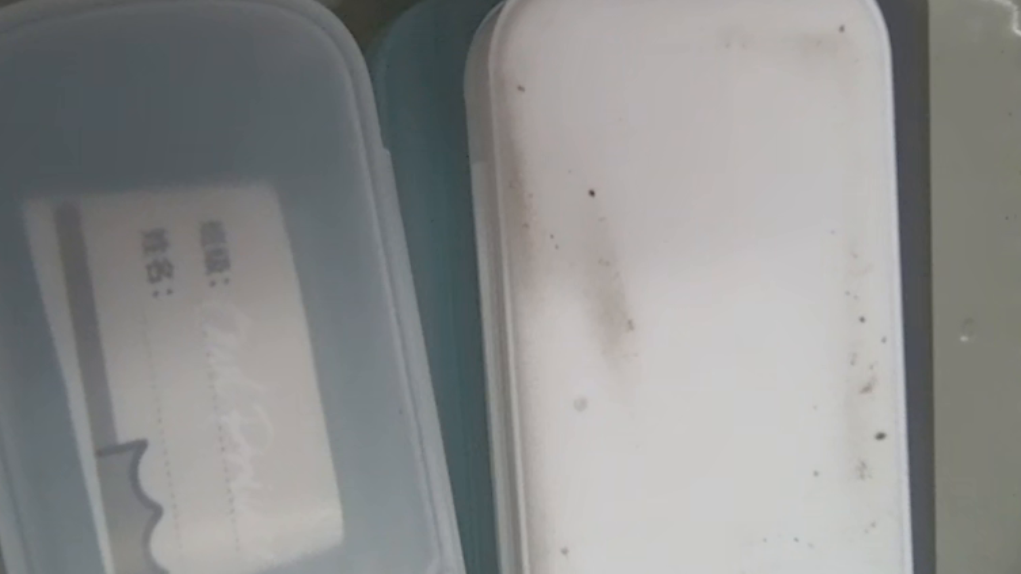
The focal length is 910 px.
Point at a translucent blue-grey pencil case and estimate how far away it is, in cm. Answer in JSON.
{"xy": [198, 335], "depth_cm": 16.4}
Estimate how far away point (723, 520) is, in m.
0.195
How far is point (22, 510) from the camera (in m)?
0.151
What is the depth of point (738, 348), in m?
0.195
